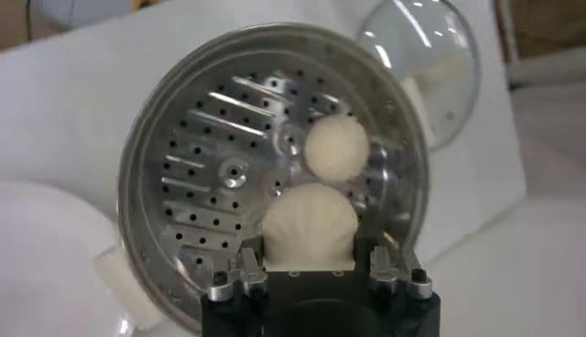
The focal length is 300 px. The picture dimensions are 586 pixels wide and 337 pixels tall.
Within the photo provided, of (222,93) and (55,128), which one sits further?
(55,128)

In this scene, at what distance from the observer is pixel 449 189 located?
612 mm

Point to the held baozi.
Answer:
[309, 222]

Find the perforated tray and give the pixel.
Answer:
[211, 156]

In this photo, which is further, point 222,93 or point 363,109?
point 363,109

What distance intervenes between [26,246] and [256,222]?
311 millimetres

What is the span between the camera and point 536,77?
112.2 centimetres

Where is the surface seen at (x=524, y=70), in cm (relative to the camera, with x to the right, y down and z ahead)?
(87.4, -39.7, 114.0)

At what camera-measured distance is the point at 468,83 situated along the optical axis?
58.5 cm

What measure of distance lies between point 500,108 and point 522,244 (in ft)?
0.910

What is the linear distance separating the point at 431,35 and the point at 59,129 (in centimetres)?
61.5

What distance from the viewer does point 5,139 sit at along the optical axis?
0.372 metres

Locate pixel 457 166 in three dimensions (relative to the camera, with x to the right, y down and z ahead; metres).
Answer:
(0.329, -0.016, 0.610)

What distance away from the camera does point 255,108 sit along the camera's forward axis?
323 mm

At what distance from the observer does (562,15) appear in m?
1.166

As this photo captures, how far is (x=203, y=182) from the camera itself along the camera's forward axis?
1.037 ft

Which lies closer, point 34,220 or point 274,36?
point 274,36

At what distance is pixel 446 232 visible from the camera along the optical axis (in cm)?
62.5

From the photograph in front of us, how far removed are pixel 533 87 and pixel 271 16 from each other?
1.183 m
